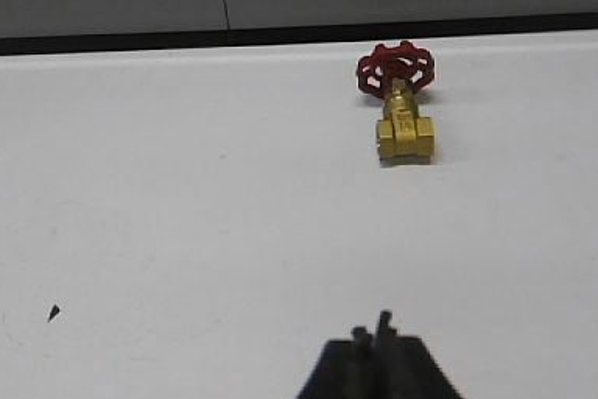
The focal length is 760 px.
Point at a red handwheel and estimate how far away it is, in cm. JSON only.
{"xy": [407, 61], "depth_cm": 48.7}
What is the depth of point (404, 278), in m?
0.418
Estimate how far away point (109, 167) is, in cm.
47.4
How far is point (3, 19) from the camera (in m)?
0.534
